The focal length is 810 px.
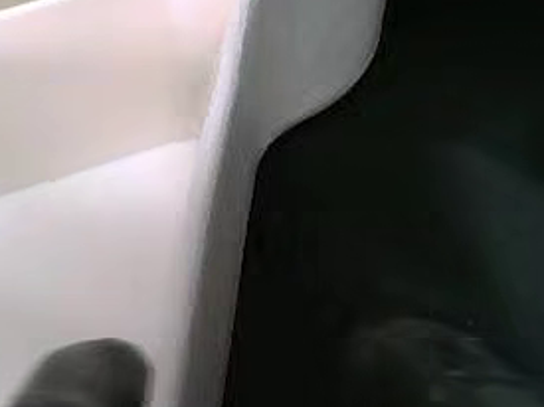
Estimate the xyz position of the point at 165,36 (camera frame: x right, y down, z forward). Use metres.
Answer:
(-0.019, -0.029, 0.141)

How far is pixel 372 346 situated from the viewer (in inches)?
3.51

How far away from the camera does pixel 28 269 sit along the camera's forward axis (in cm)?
13.7

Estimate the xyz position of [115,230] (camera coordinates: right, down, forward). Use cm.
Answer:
(-2.7, 0.5, 13.8)

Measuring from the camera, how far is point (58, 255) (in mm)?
137

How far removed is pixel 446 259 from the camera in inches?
5.08

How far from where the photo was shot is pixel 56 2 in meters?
0.142

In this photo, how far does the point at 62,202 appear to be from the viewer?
5.73 inches

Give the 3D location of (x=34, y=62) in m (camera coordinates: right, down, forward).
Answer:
(-0.042, -0.025, 0.140)

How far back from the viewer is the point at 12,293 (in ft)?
0.442

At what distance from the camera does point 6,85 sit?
0.138 metres

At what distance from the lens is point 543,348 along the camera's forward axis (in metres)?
0.118
